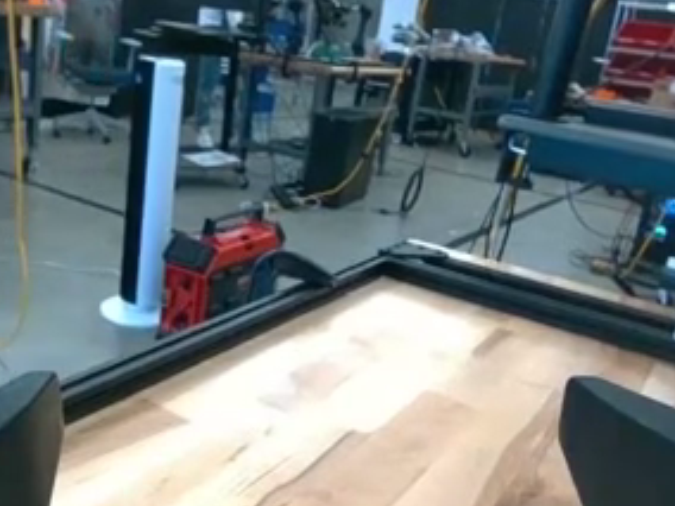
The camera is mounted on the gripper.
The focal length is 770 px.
Tell me if the surface at (455, 157) is beyond 9 feet from the camera. True or false?
Answer: true
Tell me if the surface at (616, 36) is beyond 20 feet from the camera. True or false?
Answer: false
Tell me if the surface at (198, 195) is beyond 8 feet from the camera. True or false?
Answer: true
Tell me if the surface at (669, 274) is beyond 6 feet from the camera. True or false?
Answer: true
Tell me if the surface at (369, 13) is beyond 7.4 feet from the camera. True or false?
Answer: true
Tell me if the surface at (554, 105) is beyond 8.4 feet from the camera. True or false?
Answer: false
